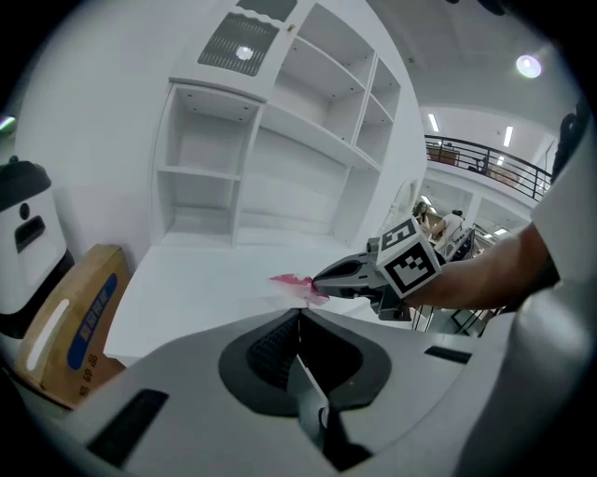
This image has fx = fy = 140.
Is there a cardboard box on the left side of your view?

Yes, there is a cardboard box on the left.

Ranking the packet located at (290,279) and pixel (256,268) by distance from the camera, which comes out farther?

pixel (256,268)

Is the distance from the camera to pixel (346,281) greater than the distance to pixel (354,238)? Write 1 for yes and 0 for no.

0

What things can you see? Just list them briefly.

White desk, shelves, cardboard box, grippers, pink item, person's arm, railing, ceiling lights

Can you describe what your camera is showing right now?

A person's arm reaches in from the right with a marker-covered gripper holding something pink and clear over a white desk with built-in shelves, inside a large bright room.

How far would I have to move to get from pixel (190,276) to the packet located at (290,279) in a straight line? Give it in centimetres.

about 27.2 cm

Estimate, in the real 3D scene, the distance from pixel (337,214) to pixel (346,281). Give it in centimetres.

about 84.9 cm

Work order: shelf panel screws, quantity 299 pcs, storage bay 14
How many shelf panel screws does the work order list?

The work order lists 299 pcs of shelf panel screws.

